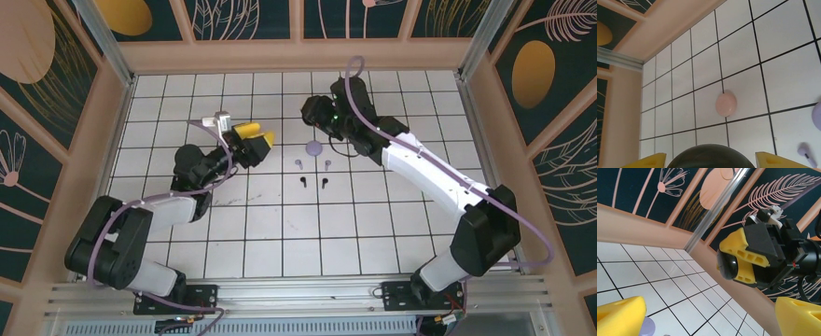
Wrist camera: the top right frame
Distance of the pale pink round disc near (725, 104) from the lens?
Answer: 38.4 cm.
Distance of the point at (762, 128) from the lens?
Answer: 33.0 cm.
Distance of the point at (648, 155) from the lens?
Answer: 59.2 cm.
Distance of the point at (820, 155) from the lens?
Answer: 25.8 cm.
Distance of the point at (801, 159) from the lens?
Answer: 27.4 cm.
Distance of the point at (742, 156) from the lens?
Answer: 8.8 cm.
